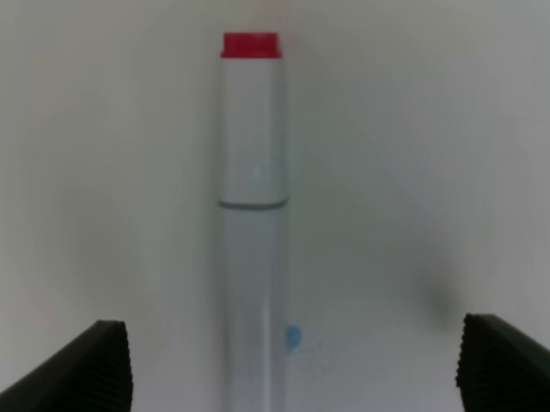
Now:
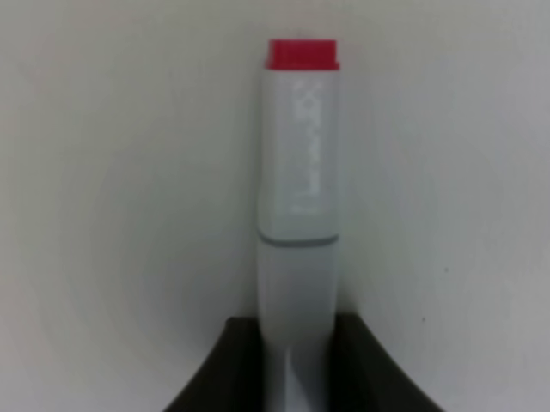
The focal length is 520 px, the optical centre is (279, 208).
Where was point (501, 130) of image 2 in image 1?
[483, 104]
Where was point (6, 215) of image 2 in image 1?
[60, 197]
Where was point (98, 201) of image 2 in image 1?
[136, 182]
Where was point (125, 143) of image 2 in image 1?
[158, 131]
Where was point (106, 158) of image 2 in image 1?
[142, 145]
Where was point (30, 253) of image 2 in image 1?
[81, 230]
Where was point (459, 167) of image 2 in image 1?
[448, 139]
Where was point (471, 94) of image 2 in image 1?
[454, 73]
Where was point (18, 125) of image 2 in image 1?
[68, 120]
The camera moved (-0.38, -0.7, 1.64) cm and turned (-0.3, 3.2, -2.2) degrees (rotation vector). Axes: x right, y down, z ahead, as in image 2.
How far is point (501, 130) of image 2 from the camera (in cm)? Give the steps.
Same point in image 1: (483, 104)
Lens distortion: small
Without the rotation = (483, 104) rotated by (0.3, -3.2, 2.2) degrees = (454, 111)
Parallax in x = 454 - 501 = -47 px
Pixels from centre = 454 - 279 = 175 px
Depth = (focal length · move right - pixels from centre · move ahead) / parallax = (520 · (-0.38) - 175 · 1.64) / (-47) = (-197.6 - 287) / (-47) = -484.6 / (-47) = 10.3 cm
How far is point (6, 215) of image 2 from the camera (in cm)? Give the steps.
Same point in image 1: (60, 197)
Lens distortion: small
Without the rotation = (60, 197) rotated by (0.3, -3.2, 2.2) degrees = (26, 185)
Parallax in y = 185 - 215 = -30 px
Pixels from centre = 185 - 208 = -23 px
Depth = (focal length · move down - pixels from centre · move ahead) / parallax = (520 · (-0.7) - (-23) · 1.64) / (-30) = (-364 - (-37.72)) / (-30) = -326.28 / (-30) = 10.9 cm
